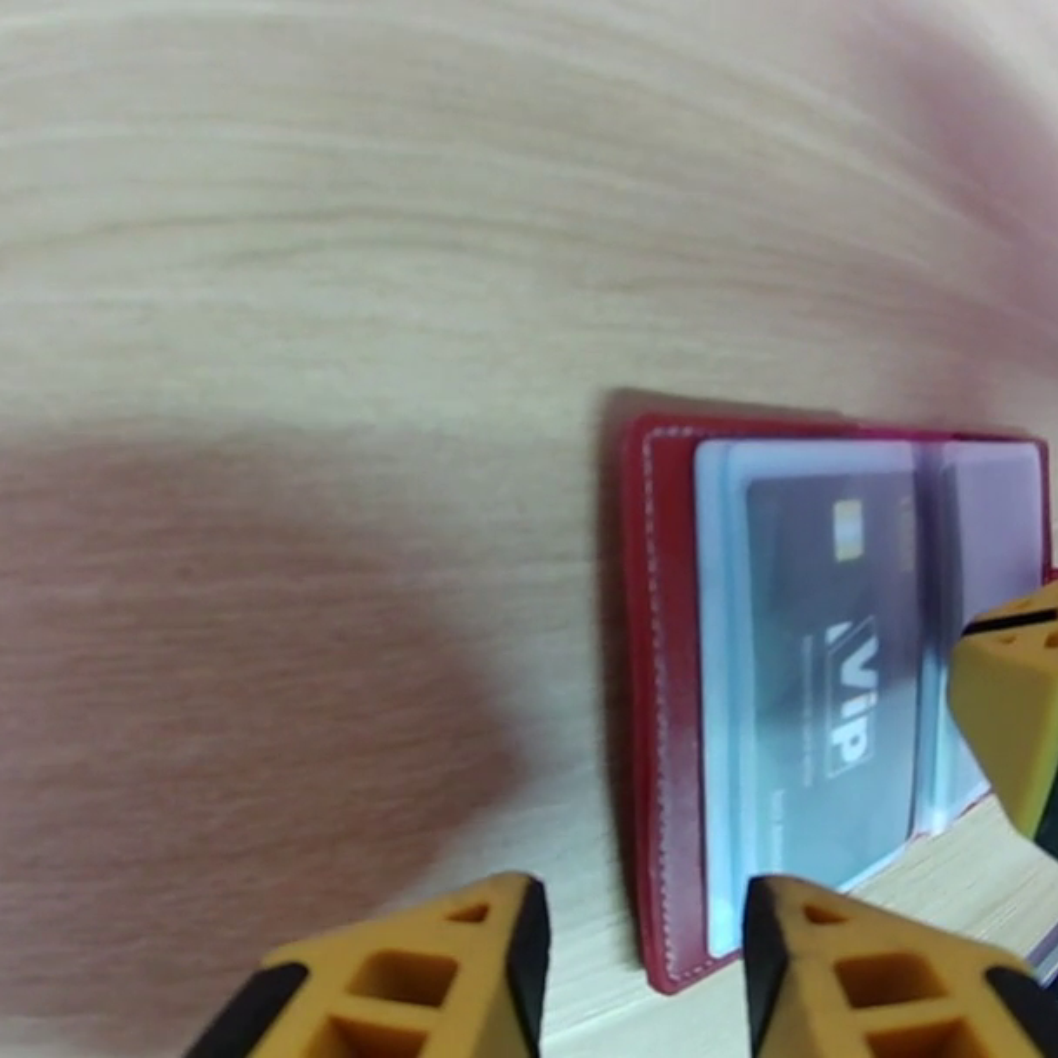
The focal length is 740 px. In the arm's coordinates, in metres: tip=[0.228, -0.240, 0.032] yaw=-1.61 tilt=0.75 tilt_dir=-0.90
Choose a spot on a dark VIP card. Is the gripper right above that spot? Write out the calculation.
Dark VIP card: pixel (827, 677)
Spot straight below the gripper: (554, 842)
Offset right in the image ≈ 0.051 m
Offset up in the image ≈ 0.023 m
Image right, in the arm's axes = (cos(yaw), sin(yaw)) = (cos(-1.61), sin(-1.61)) = (-0.039, -0.999)
Image up, in the arm's axes = (-sin(yaw), cos(yaw)) = (0.999, -0.039)
Move = offset right × image right + offset up × image up = 0.051 × (-0.039, -0.999) + 0.023 × (0.999, -0.039) = (0.021, -0.052) m
New position = tip + move = (0.228, -0.240) + (0.021, -0.052) = (0.249, -0.292) m
Length of the move = √(0.021² + (-0.052)²) = 0.056 m
Lined up (within 0.02 m)? 0.056 ≥ 0.02, so no
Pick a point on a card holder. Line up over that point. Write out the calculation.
Card holder: pixel (658, 695)
Spot straight below the gripper: (554, 842)
Offset right in the image ≈ 0.014 m
Offset up in the image ≈ 0.025 m
Image right, in the arm's axes = (cos(yaw), sin(yaw)) = (cos(-1.61), sin(-1.61)) = (-0.039, -0.999)
Image up, in the arm's axes = (-sin(yaw), cos(yaw)) = (0.999, -0.039)
Move = offset right × image right + offset up × image up = 0.014 × (-0.039, -0.999) + 0.025 × (0.999, -0.039) = (0.024, -0.015) m
New position = tip + move = (0.228, -0.240) + (0.024, -0.015) = (0.252, -0.255) m
Length of the move = √(0.024² + (-0.015)²) = 0.028 m
Lined up to begin with (within 0.02 m)? 0.028 ≥ 0.02, so no
